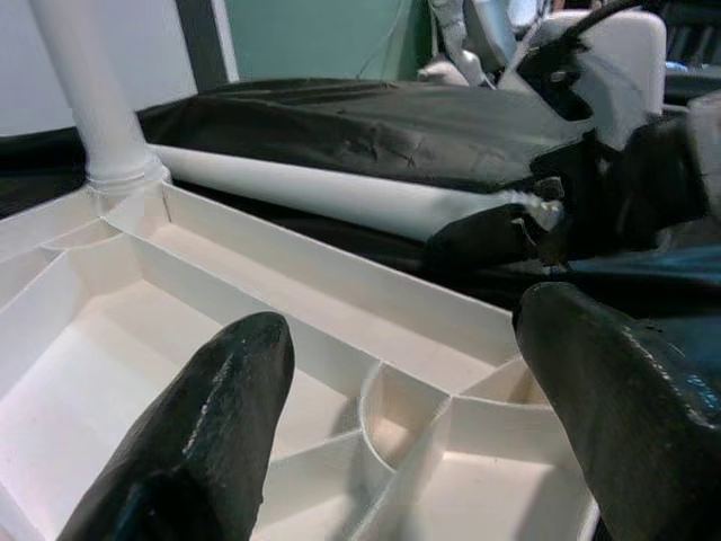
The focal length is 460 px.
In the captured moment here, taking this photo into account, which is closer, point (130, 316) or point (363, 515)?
point (363, 515)

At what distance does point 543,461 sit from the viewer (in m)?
0.17

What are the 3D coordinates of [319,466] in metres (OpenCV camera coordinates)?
(-0.016, 0.071, 0.163)

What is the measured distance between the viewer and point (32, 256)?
10.39 inches

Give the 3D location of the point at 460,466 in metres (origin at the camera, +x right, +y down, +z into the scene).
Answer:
(0.035, 0.073, 0.169)

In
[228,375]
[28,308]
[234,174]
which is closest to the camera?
[228,375]

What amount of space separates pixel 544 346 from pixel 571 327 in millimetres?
11

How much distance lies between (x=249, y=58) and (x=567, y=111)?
0.81 meters

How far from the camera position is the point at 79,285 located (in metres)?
0.26

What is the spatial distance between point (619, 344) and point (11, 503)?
209 millimetres

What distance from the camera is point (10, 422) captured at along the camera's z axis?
0.635ft

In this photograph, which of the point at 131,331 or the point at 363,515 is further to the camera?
the point at 131,331

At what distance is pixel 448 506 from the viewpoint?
156 millimetres

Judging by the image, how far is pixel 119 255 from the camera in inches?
10.82

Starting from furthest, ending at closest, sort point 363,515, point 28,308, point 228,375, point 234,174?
point 234,174 → point 28,308 → point 363,515 → point 228,375

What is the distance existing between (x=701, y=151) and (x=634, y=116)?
3.0 cm

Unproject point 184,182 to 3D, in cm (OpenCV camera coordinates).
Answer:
(-15.0, -7.2, 37.7)

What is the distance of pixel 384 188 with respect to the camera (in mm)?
308

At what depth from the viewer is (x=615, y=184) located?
20.3 cm

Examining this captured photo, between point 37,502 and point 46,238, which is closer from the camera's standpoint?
point 37,502

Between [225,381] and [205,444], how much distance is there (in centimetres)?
1.1

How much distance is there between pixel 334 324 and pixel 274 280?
0.06 metres

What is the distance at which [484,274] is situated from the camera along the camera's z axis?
26.5 centimetres
